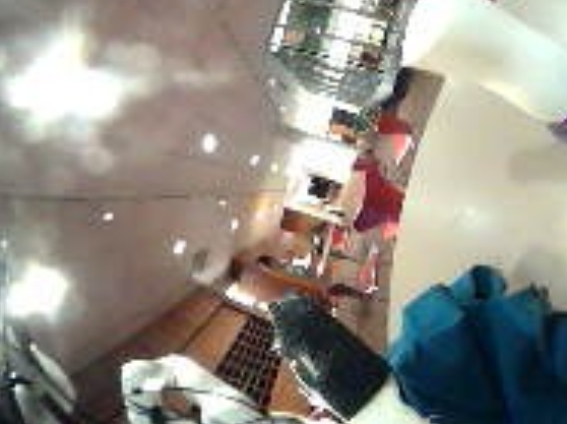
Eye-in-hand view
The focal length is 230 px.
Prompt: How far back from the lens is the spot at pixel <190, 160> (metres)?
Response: 3.38 m.

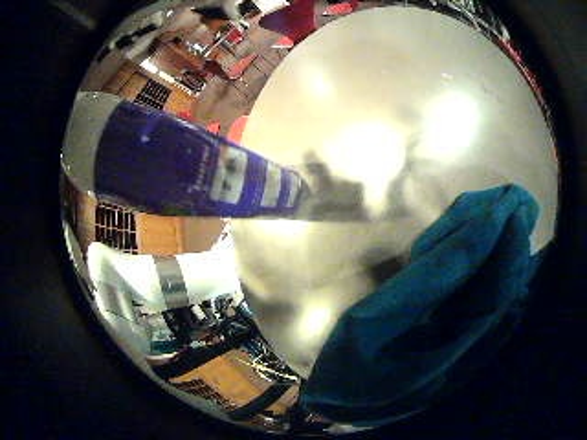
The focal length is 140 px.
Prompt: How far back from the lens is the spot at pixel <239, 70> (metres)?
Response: 1.22 m.

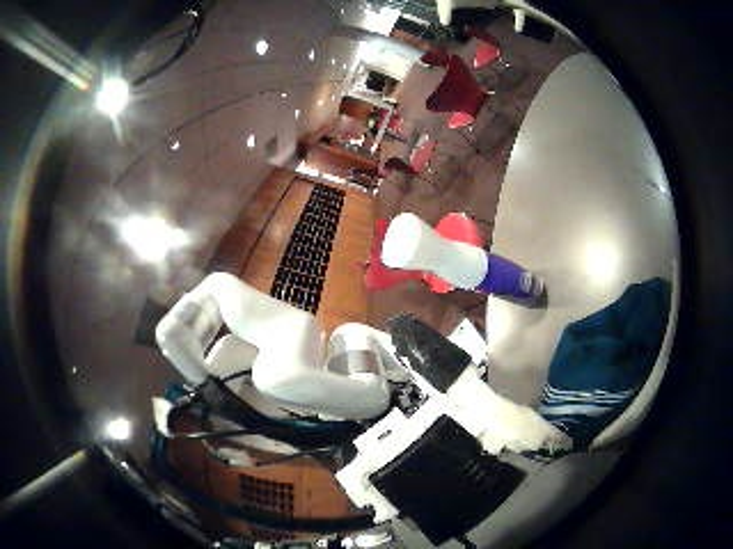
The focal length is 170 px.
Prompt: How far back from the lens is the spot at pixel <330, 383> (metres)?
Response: 0.19 m.

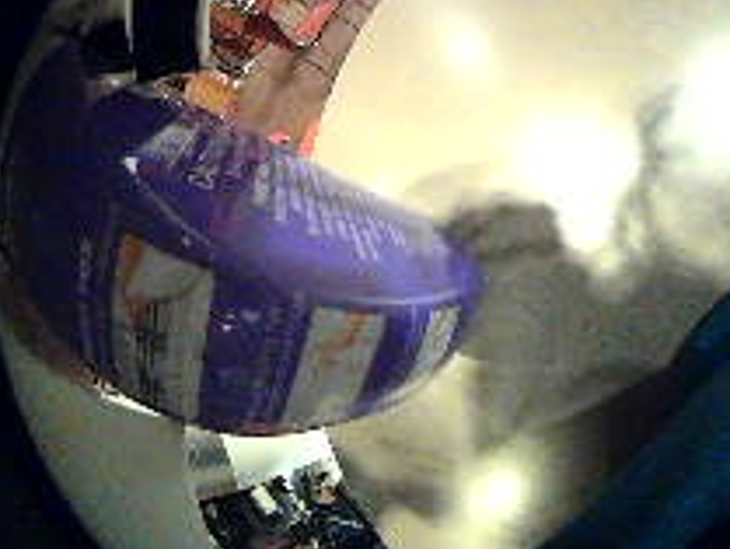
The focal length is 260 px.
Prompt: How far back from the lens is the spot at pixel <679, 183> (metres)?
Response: 0.04 m.

